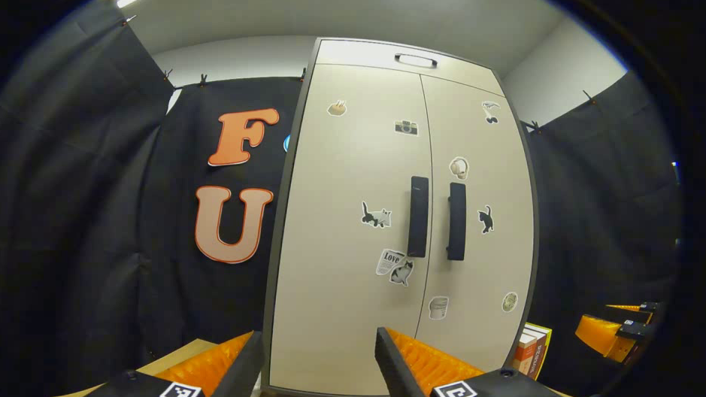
- range offset the spot at pixel x=215, y=134 behind the spot at pixel x=405, y=174: 0.466 m.
- closer to viewer the pale shoe cabinet seen at x=365, y=250 vs the spot at pixel x=253, y=131: The pale shoe cabinet seen at x=365, y=250.
- camera range to the spot at pixel x=292, y=342: 0.343 m.
- 3D dist the spot at pixel x=405, y=174 to the pale shoe cabinet seen at x=365, y=250: 0.167 m.
- the spot at pixel x=213, y=53 distance from the spot at pixel x=253, y=131: 0.724 m.
- the spot at pixel x=246, y=128 depth (from camera): 0.901 m.
